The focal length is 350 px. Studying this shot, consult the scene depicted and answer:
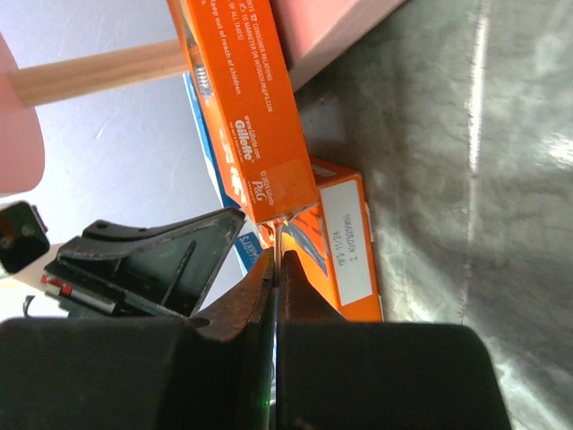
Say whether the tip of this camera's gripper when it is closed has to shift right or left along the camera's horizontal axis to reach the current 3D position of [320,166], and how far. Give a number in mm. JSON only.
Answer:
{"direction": "right", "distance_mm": 19}

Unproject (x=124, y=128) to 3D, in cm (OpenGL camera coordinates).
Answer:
(-26.3, 13.2, -54.4)

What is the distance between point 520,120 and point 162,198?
0.591 meters

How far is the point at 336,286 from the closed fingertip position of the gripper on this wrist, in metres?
0.034

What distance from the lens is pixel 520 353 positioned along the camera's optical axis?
0.099m

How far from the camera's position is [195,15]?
0.329ft

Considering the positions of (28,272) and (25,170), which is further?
(25,170)

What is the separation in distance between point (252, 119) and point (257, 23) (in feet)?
0.091

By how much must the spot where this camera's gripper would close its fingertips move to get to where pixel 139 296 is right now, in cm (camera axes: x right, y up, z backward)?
(-9.9, -3.8, -8.9)

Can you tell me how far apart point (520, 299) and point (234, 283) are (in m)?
0.660

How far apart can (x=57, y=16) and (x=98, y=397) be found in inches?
23.82

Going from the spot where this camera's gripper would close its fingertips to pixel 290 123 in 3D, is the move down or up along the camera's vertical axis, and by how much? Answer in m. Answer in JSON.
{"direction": "up", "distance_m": 0.047}

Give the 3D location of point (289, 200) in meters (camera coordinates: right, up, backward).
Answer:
(-0.001, 0.004, -0.115)

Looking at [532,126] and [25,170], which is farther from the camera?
[25,170]

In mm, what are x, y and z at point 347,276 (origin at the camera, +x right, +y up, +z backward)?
(26, -30, -166)

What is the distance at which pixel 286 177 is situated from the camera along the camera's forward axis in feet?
0.372

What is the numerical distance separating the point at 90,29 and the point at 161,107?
0.446 ft

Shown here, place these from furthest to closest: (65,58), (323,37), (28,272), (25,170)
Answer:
1. (65,58)
2. (25,170)
3. (28,272)
4. (323,37)

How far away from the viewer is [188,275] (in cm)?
24.7

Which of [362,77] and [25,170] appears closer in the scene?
[362,77]

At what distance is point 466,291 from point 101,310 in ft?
0.732

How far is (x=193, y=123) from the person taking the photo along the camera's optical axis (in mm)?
575

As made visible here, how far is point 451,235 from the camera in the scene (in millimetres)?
112

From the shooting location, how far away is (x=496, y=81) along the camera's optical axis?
81mm

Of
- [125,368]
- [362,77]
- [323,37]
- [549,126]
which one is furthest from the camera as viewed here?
[362,77]

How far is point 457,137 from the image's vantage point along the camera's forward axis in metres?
0.097

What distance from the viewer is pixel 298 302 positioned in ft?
0.289
